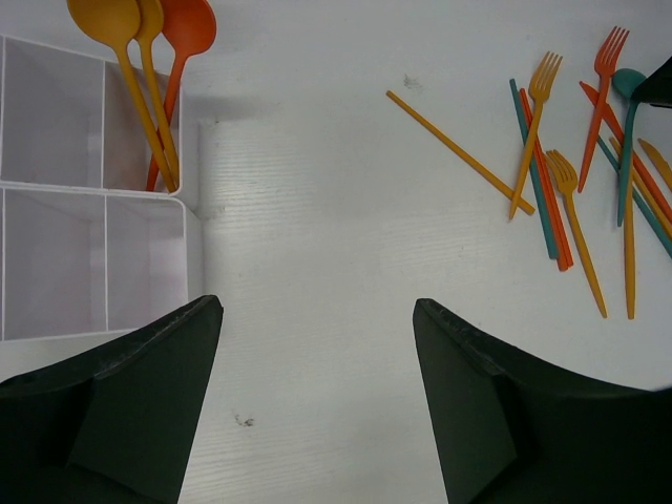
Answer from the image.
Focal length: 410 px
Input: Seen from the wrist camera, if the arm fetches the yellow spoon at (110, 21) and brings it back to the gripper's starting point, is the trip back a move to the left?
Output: no
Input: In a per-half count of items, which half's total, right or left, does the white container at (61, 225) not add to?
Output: right
